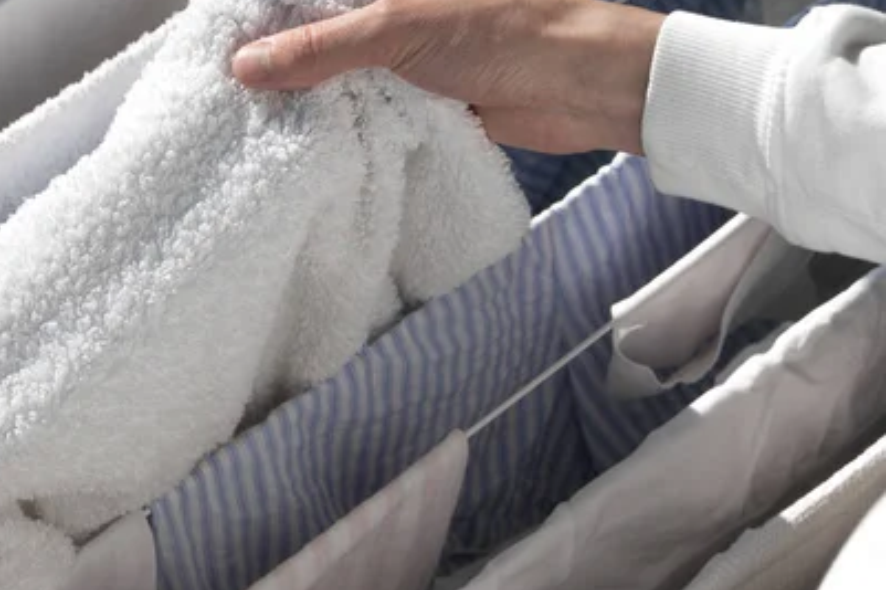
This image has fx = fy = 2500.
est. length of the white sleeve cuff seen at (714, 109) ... 7 cm.
